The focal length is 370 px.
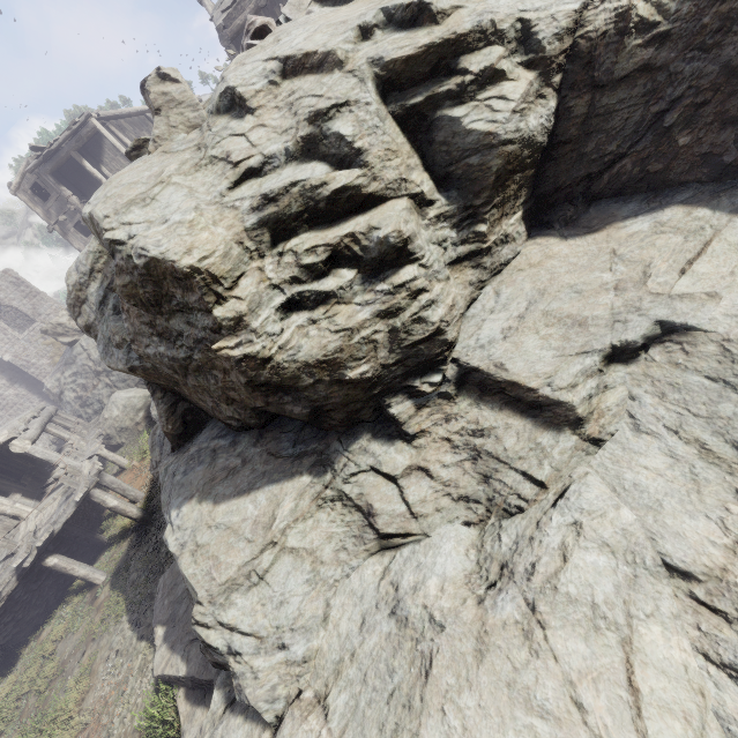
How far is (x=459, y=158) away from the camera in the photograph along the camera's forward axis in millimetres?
4115

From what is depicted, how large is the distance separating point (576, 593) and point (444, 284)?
10.5 feet

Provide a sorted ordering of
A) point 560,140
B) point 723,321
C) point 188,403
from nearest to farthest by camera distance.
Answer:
point 723,321 → point 560,140 → point 188,403

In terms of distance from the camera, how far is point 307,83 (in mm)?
3928

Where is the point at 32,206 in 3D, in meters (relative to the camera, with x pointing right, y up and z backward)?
(-21.30, 10.32, -23.50)

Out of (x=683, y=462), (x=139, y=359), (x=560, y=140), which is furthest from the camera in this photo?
(x=139, y=359)

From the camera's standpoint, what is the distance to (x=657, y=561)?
3104 mm

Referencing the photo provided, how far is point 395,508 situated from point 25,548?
12886mm

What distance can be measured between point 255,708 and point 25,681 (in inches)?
506

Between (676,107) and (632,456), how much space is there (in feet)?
13.4

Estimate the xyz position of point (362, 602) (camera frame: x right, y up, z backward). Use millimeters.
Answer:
(-80, -2767, -4378)

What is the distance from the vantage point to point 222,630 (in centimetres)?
460

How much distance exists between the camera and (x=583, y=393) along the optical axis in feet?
12.9

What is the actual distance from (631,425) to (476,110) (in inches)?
145

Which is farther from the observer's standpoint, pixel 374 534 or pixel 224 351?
pixel 374 534

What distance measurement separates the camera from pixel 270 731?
4.19 metres

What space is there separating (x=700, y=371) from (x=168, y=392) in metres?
7.47

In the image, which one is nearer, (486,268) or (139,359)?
(486,268)

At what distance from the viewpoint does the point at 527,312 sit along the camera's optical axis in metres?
4.47

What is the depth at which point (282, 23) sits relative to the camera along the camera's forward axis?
5.19 metres

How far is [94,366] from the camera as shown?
901 inches

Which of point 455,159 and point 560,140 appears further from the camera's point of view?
point 560,140

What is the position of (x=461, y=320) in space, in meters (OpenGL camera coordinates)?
(1.13, 0.59, -4.49)
